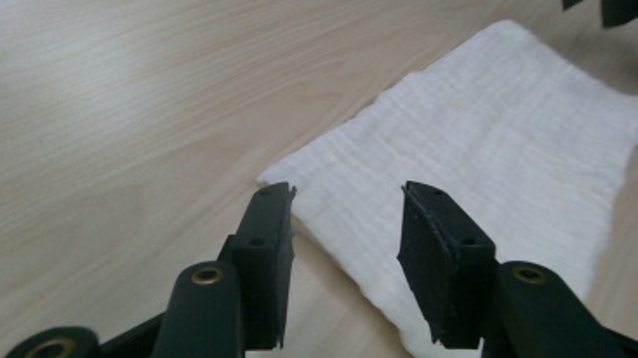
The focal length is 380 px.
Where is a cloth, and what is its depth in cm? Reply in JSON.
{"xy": [499, 127], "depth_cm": 25.1}
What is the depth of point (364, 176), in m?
0.206
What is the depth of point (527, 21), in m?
0.362
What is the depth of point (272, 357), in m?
0.144
